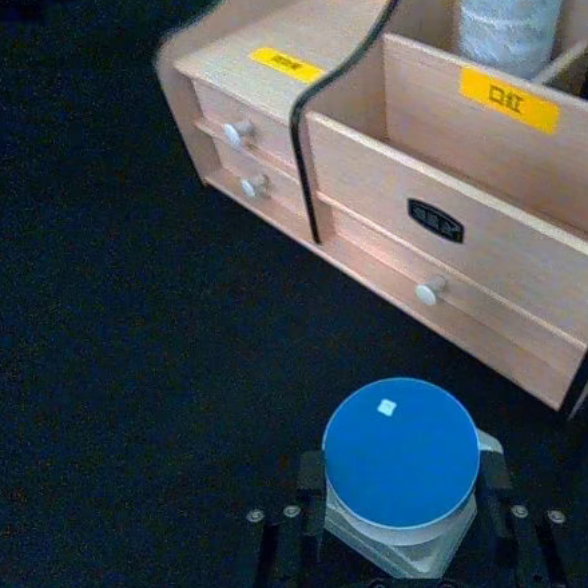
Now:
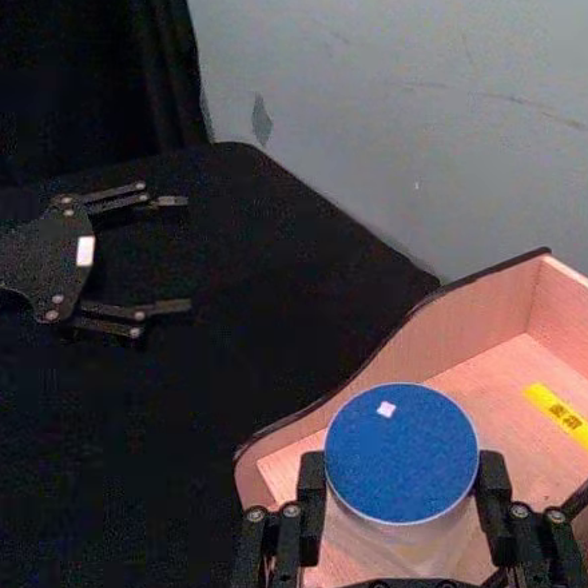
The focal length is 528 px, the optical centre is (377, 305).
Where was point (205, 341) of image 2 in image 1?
[99, 80]
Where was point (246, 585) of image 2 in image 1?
on the gripper
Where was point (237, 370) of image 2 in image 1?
[138, 91]
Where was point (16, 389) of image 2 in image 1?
out of view
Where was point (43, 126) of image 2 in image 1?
out of view
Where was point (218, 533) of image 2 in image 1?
[162, 182]
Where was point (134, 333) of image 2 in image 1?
out of view
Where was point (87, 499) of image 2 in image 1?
[39, 190]
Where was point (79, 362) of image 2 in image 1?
out of view
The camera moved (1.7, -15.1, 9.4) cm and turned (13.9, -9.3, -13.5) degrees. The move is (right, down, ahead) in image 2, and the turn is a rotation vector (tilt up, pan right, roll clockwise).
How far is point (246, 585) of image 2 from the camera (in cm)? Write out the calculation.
Match in image 1: it moves with the camera, so can't triangulate
Depth ≈ 11.5 cm
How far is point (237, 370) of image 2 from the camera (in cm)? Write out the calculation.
Match in image 1: (138, 91)
Lens distortion: small
Corrected for the turn = (138, 91) rotated by (-13.9, 9.3, 13.5) degrees = (282, 201)
Shift in y = 201 - 370 = -169 px
Pixels from centre = 201 - 305 = -104 px
Depth = (focal length * move down - pixels from centre * move ahead) / shift = (528 * (-15.1) - (-104) * 9.4) / (-169) = (-7972.8 - (-977.6)) / (-169) = -6995.2 / (-169) = 41.4 cm
